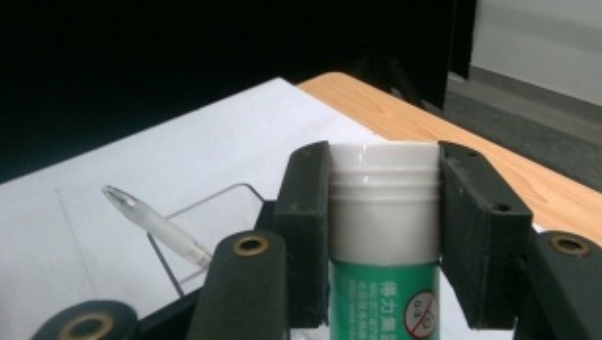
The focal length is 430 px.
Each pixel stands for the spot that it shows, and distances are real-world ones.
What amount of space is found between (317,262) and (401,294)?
2.3 cm

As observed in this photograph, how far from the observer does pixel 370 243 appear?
0.087 m

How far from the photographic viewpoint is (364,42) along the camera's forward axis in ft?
4.340

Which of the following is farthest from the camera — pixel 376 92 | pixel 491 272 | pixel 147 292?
pixel 376 92

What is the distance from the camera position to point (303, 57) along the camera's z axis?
1.144m

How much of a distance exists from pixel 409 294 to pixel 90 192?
0.422 meters

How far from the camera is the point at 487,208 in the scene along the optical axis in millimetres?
70

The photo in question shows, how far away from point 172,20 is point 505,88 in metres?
1.376

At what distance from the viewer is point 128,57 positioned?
821 millimetres

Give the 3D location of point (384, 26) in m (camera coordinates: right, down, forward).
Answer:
(0.274, -0.471, 1.355)

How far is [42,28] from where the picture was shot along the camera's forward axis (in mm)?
713

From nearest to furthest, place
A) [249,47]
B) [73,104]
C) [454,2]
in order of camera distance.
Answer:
[73,104]
[249,47]
[454,2]

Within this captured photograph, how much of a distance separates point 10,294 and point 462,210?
1.247 ft

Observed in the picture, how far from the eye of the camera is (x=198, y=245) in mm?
243

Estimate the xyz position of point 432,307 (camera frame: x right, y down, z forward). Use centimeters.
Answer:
(2.8, 3.0, 9.0)

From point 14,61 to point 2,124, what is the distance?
10.4 centimetres

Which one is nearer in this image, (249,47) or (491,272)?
(491,272)

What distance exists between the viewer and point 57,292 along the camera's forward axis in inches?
13.61

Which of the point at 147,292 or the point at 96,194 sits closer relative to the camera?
the point at 147,292

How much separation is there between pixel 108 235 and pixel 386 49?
1.209m

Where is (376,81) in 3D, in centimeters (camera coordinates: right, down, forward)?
(25.9, -30.4, 142.2)

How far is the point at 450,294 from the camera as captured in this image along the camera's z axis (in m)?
0.290
